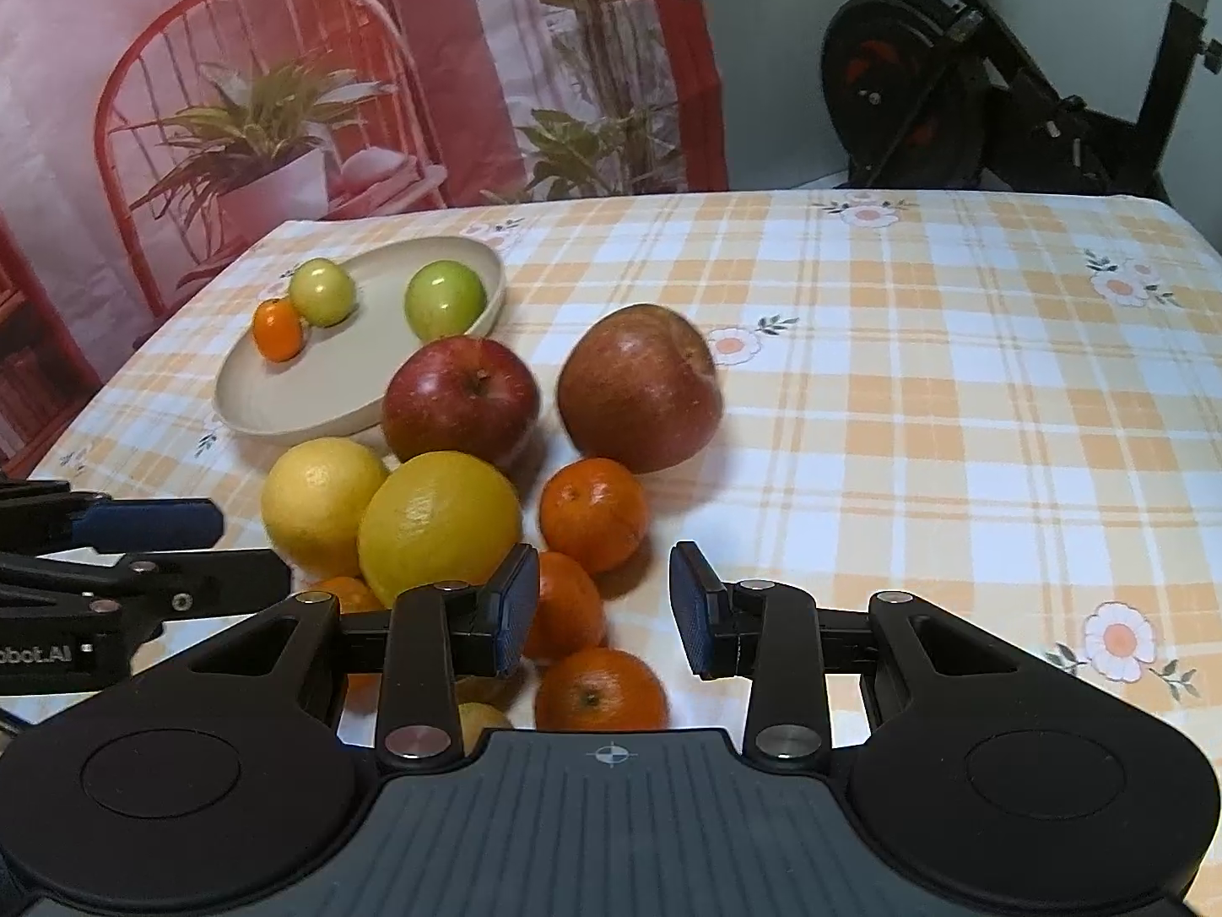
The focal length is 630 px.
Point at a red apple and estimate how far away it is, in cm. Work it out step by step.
Position in the image: (462, 393)
Endpoints: (385, 394), (540, 405)
Size in pixels = √((540 − 385)² + (405 − 394)²) = 155 px
Physical size ≈ 6.2 cm
Distance = focal length × physical size / size in pixels = 630 × 6.2 / 155 = 25.2 cm
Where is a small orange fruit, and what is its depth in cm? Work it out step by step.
Position in the image: (592, 507)
Endpoints: (546, 484), (641, 541)
Size in pixels = √((641 − 546)² + (541 − 484)²) = 111 px
Physical size ≈ 3.8 cm
Distance = focal length × physical size / size in pixels = 630 × 3.8 / 111 = 21.6 cm
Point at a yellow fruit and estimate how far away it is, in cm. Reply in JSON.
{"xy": [443, 518], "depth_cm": 19.1}
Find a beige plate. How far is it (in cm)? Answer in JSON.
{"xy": [326, 393], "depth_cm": 34.5}
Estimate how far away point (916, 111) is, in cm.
106.3
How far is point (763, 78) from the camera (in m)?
1.30
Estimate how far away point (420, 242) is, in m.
0.42
